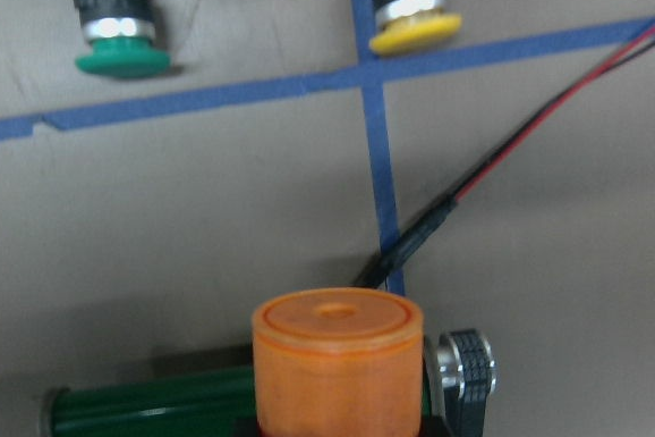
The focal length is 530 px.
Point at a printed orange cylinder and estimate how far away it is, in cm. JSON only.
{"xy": [339, 354], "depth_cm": 12.5}
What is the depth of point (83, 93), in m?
0.243
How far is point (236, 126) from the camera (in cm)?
25.0
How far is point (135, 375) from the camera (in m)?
0.282
